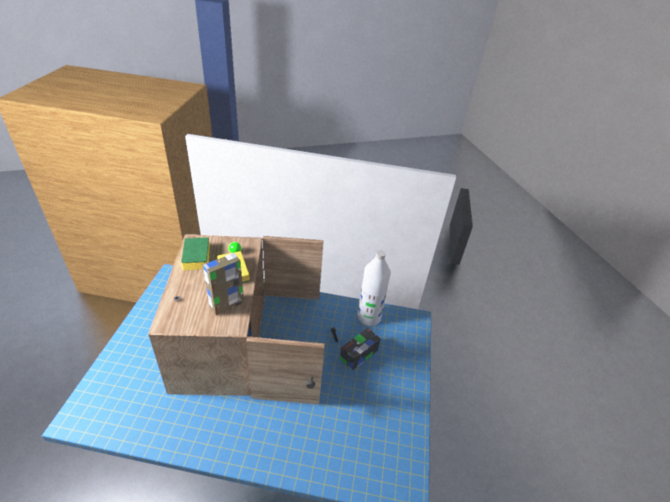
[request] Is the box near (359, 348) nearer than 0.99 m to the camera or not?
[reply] No.
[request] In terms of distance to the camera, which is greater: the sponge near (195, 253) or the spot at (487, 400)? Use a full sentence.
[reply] Between the spot at (487, 400) and the sponge near (195, 253), the one that lies farther from the camera is the spot at (487, 400).
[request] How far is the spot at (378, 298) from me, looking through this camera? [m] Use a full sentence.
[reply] The spot at (378, 298) has a depth from the camera of 1.52 m.
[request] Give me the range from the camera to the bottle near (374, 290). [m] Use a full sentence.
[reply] The range from the camera to the bottle near (374, 290) is 1.49 m.
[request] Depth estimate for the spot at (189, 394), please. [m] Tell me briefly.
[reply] The camera depth at the spot at (189, 394) is 1.34 m.
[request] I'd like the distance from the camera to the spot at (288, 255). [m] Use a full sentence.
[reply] The spot at (288, 255) has a depth from the camera of 1.54 m.
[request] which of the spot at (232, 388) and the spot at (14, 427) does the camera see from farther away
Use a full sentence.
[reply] In this photo, of the spot at (232, 388) and the spot at (14, 427), the more distant one is the spot at (14, 427).
